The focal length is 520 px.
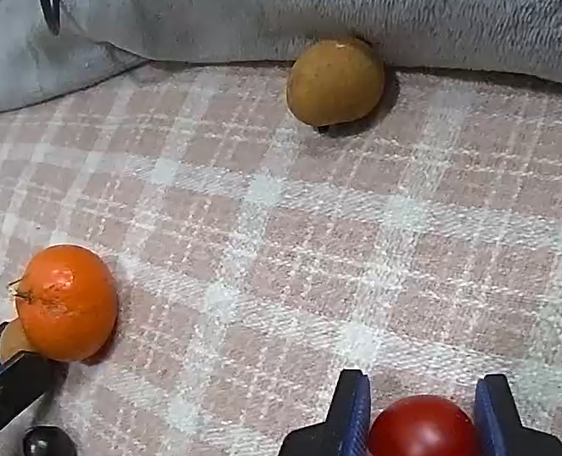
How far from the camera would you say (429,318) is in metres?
0.131

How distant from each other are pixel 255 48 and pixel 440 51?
0.070 meters

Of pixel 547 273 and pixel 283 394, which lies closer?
pixel 547 273

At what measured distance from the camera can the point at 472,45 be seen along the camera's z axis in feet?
0.424

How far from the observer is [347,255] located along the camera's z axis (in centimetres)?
14.9

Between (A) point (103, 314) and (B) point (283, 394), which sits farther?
(A) point (103, 314)

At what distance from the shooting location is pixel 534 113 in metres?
0.136

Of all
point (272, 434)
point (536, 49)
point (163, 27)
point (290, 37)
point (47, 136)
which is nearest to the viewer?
point (536, 49)

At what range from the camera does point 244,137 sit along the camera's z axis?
7.19 inches

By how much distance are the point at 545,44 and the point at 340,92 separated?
0.059m

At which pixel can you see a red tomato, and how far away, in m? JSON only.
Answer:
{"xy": [422, 446], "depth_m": 0.104}

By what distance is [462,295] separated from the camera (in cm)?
12.9

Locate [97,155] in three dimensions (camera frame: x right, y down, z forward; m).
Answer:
(-0.083, -0.032, 0.222)

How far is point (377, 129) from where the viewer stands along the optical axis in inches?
6.22

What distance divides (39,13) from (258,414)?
0.207m

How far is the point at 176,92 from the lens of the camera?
20.8cm

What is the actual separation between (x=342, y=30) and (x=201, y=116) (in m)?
0.070

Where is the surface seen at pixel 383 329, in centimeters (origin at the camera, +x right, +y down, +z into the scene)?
(2.7, 2.7, 13.7)
